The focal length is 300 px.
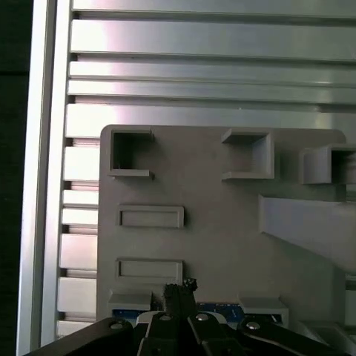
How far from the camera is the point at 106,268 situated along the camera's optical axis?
0.835ft

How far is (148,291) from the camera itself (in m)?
0.254

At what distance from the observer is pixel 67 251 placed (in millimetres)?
261

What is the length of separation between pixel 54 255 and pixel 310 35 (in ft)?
1.011

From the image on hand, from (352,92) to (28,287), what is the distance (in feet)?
1.131

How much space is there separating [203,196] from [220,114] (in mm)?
76

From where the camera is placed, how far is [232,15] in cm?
27.4

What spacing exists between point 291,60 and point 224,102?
72 mm

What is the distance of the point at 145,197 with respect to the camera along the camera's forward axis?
0.258m

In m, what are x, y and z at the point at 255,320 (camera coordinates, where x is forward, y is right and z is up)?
(0.112, 0.029, -0.054)

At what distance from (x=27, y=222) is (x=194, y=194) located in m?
0.155

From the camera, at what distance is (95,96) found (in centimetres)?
26.9

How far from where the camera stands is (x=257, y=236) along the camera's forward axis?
0.260 m

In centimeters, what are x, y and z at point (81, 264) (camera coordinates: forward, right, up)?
(26.1, -8.8, -7.9)

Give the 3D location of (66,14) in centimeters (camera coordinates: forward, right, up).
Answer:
(26.8, -10.4, 15.3)

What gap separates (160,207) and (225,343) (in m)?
0.159

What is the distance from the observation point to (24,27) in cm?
113.2

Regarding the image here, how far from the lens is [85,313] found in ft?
0.850
